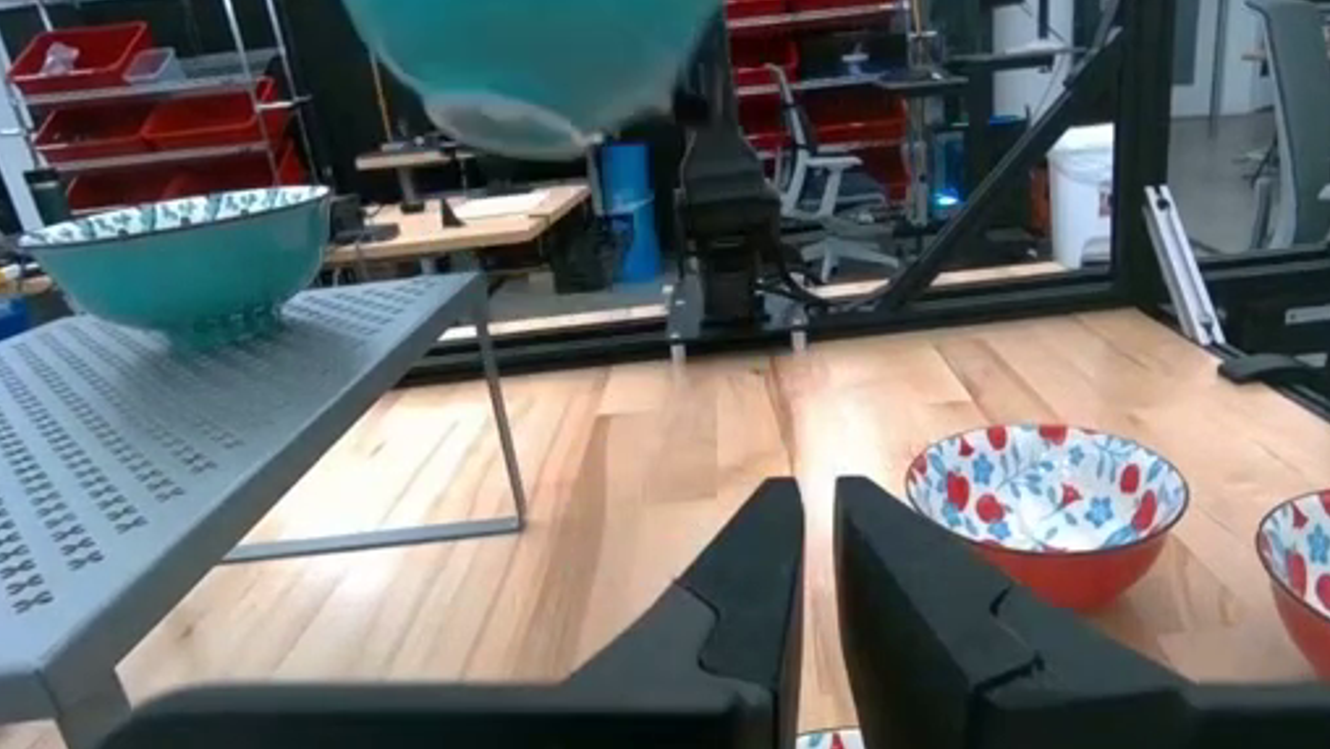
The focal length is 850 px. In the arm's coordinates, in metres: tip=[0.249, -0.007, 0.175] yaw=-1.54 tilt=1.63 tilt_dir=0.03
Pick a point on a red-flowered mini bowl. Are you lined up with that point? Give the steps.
Red-flowered mini bowl: at (1061, 496)
Going straight down, the gripper lands: below the picture
Offset right in the picture ≈ 0.135 m
Offset up in the picture ≈ 0.291 m
Picture right, in the arm's axes = (cos(yaw), sin(yaw)) = (cos(-1.54), sin(-1.54)) = (0.031, -1.000)
Picture up, in the arm's axes = (-sin(yaw), cos(yaw)) = (1.000, 0.031)
Move = offset right × picture right + offset up × picture up = 0.135 × (0.031, -1.000) + 0.291 × (1.000, 0.031) = (0.295, -0.126) m
New position = tip + move = (0.249, -0.007) + (0.295, -0.126) = (0.544, -0.133) m
Length of the move = √(0.295² + (-0.126)²) = 0.321 m
Lined up (within 0.02 m)? 0.321 ≥ 0.02, so no
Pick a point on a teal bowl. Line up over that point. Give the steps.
Teal bowl: at (189, 265)
Going straight down, the gripper lands: below the picture
Offset right in the picture ≈ -0.230 m
Offset up in the picture ≈ 0.230 m
Picture right, in the arm's axes = (cos(yaw), sin(yaw)) = (cos(-1.54), sin(-1.54)) = (0.031, -1.000)
Picture up, in the arm's axes = (-sin(yaw), cos(yaw)) = (1.000, 0.031)
Move = offset right × picture right + offset up × picture up = -0.230 × (0.031, -1.000) + 0.230 × (1.000, 0.031) = (0.223, 0.237) m
New position = tip + move = (0.249, -0.007) + (0.223, 0.237) = (0.472, 0.230) m
Length of the move = √(0.223² + 0.237²) = 0.325 m
Lined up already (within 0.02 m)? 0.325 ≥ 0.02, so no
